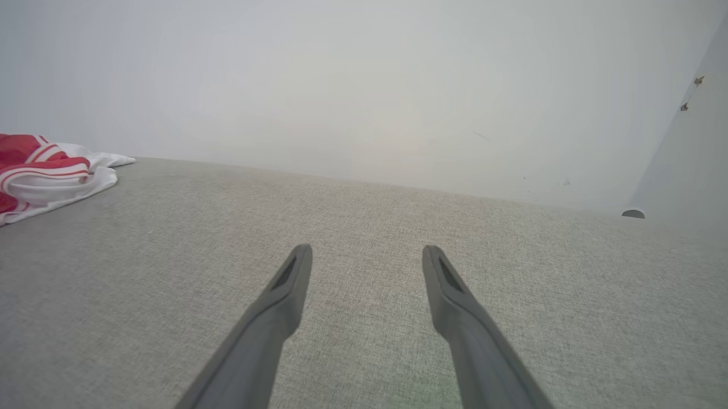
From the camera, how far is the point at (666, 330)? 6 in
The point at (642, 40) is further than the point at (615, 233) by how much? 4 in
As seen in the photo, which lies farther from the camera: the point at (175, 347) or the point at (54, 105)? the point at (54, 105)
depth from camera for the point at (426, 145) 19 in
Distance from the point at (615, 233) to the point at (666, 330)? 4 in
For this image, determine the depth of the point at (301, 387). 5 in
